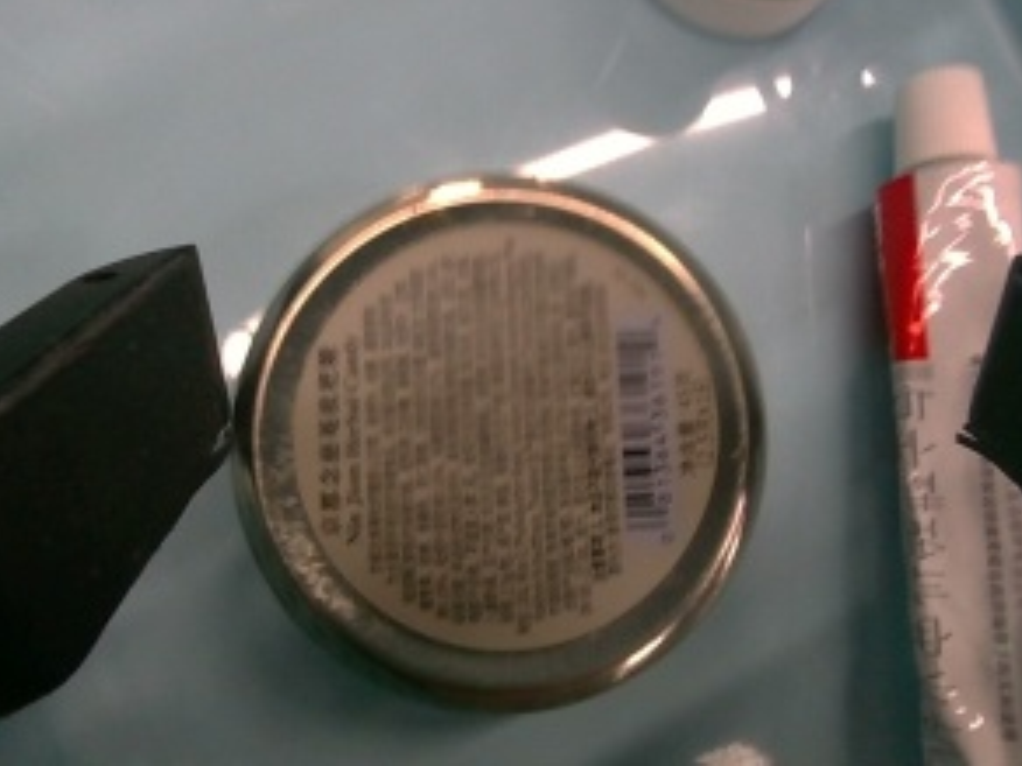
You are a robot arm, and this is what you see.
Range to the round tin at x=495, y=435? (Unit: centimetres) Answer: Estimated at 9.6 centimetres.
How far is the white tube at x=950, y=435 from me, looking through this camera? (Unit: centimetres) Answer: It's roughly 11.0 centimetres from the lens.
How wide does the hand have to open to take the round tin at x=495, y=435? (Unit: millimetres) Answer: I'd estimate 67 millimetres.
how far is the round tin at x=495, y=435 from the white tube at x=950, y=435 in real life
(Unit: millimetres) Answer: 67 millimetres
